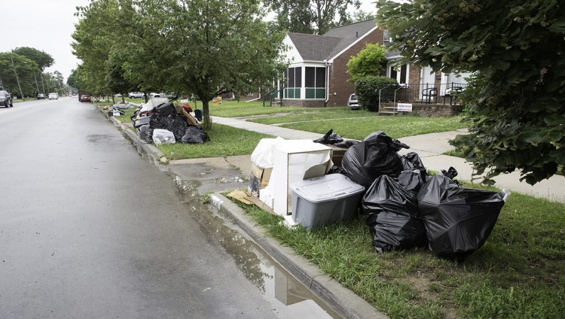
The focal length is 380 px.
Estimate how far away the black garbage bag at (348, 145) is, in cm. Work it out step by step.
Endpoints: (333, 144), (358, 143)
Real span ≈ 35.5 cm
Span in the image = sqrt((358 - 333)^2 + (144 - 143)^2) = 25 px
Distance = focal length * real span / span in the image = 380 * 35.5 / 25 = 539.6 cm
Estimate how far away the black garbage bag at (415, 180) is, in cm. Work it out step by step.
Endpoints: (424, 169), (408, 190)
Real span ≈ 28.4 cm
Span in the image = sqrt((424 - 408)^2 + (190 - 169)^2) = 26 px
Distance = focal length * real span / span in the image = 380 * 28.4 / 26 = 415.1 cm
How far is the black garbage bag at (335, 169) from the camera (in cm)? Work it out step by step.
Endpoints: (326, 172), (345, 173)
Real span ≈ 24.0 cm
Span in the image = sqrt((345 - 326)^2 + (173 - 172)^2) = 19 px
Distance = focal length * real span / span in the image = 380 * 24.0 / 19 = 480.0 cm
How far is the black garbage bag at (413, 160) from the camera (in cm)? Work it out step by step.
Endpoints: (401, 155), (426, 170)
Real span ≈ 36.6 cm
Span in the image = sqrt((426 - 401)^2 + (170 - 155)^2) = 29 px
Distance = focal length * real span / span in the image = 380 * 36.6 / 29 = 479.6 cm
